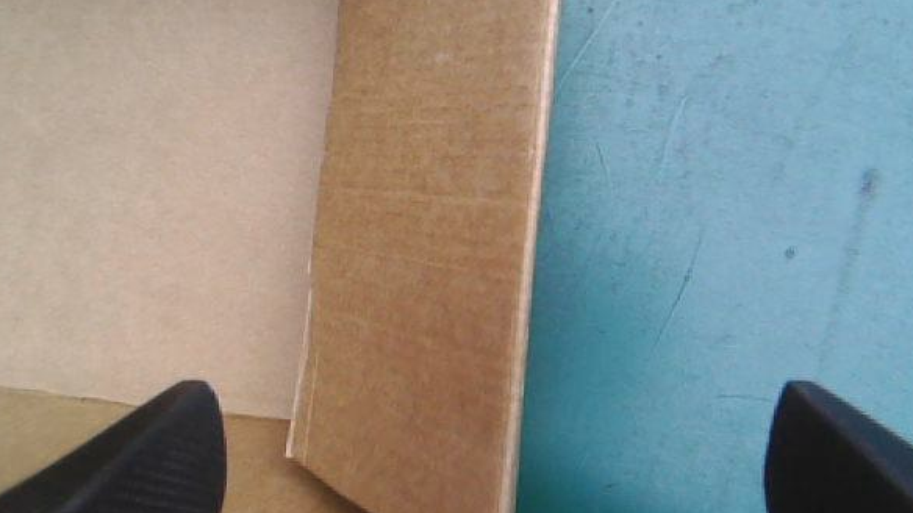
Camera frame question: should the TCP go up or down to point at the box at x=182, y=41?
A: up
B: down

A

From the tips of the fingers, how far forward along the approach axis is the box?
A: 21.0 cm
B: 40.2 cm

A

need to line the fingers up with the box, which way, left or right?
A: left
B: right

A

